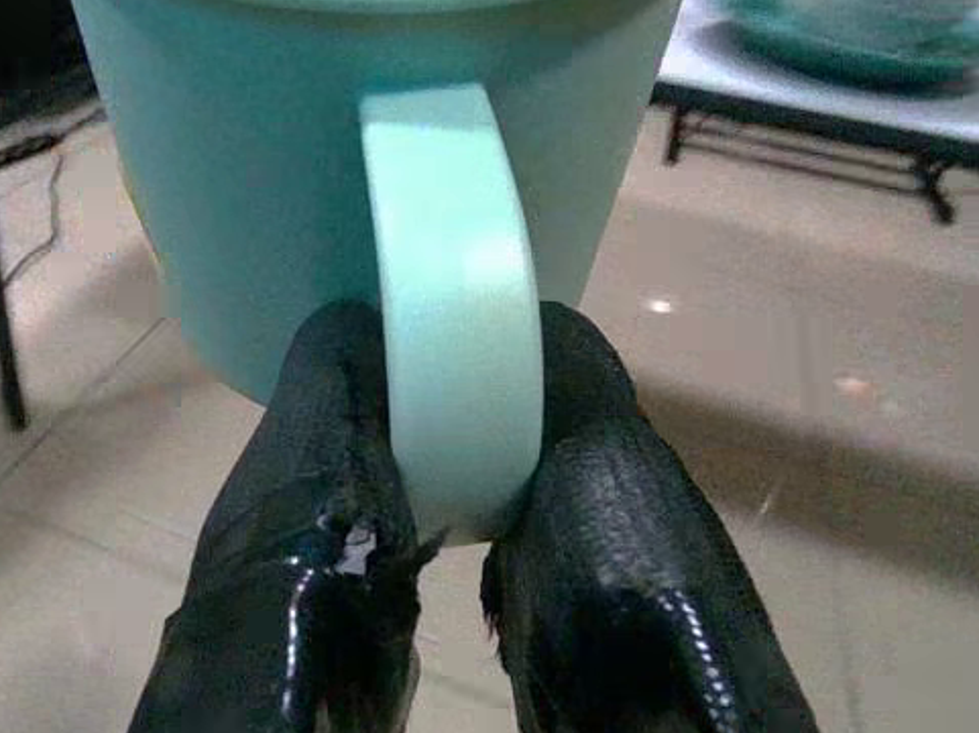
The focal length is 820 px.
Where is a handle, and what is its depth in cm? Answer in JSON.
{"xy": [461, 304], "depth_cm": 6.4}
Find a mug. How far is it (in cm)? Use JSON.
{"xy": [373, 19], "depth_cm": 7.1}
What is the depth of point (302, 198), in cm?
8.9
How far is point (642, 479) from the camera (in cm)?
6.1
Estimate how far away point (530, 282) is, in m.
0.065
